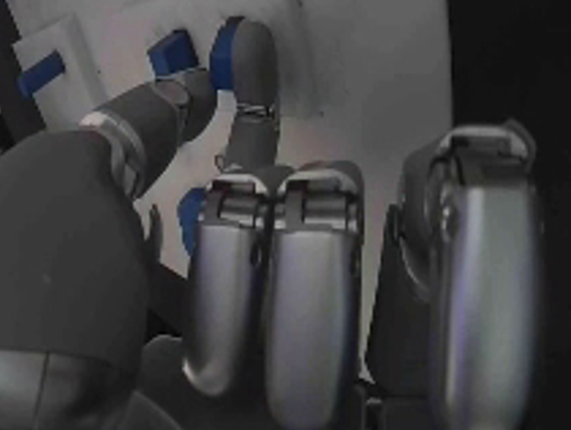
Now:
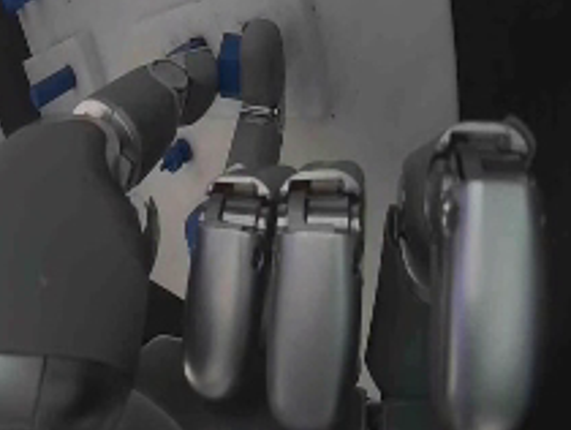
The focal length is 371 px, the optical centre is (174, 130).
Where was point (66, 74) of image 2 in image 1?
[54, 60]
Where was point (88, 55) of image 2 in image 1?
[74, 40]
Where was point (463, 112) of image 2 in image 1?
[458, 112]
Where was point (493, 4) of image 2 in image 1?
[494, 6]
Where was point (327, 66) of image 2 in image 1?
[316, 62]
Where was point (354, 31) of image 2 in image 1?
[344, 28]
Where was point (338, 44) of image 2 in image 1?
[327, 40]
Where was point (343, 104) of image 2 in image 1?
[333, 101]
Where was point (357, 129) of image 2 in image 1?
[347, 126]
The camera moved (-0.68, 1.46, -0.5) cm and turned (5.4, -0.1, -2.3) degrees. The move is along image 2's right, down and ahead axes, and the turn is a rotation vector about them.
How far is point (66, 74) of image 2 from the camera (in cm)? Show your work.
Same point in image 1: (54, 60)
Lens distortion: too large to triangulate
Depth ≈ 28.6 cm
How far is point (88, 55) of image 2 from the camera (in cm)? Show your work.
Same point in image 1: (74, 40)
Lens distortion: too large to triangulate
Depth ≈ 27.5 cm
